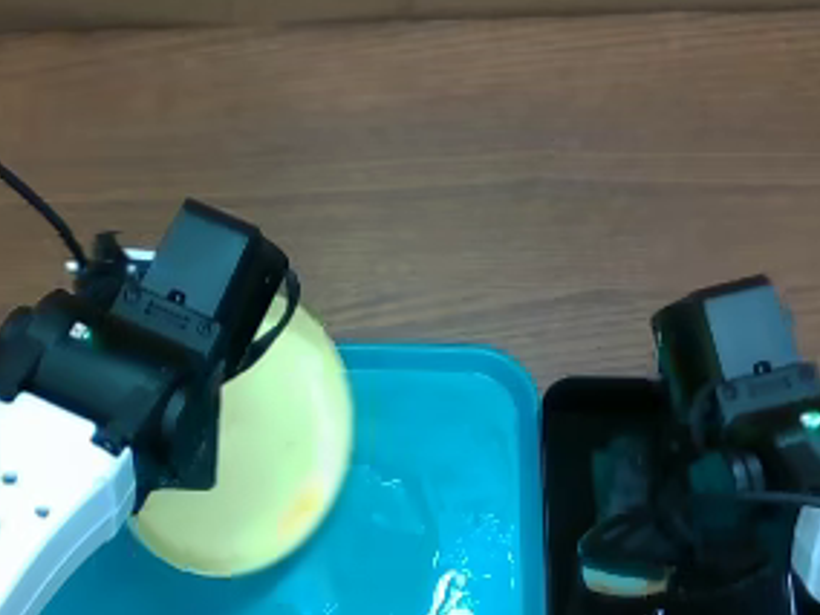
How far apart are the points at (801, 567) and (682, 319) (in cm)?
15.0
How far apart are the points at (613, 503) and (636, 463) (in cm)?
2.7
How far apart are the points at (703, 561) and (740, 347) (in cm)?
15.5
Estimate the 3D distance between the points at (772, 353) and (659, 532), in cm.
13.6
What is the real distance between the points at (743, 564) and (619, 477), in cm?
8.4
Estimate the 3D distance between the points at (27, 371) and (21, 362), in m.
0.005
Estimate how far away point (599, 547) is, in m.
0.742
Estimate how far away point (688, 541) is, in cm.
70.7
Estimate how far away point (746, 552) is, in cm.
74.2
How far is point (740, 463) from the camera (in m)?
0.575
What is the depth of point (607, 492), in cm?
74.2
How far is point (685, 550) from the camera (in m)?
0.723
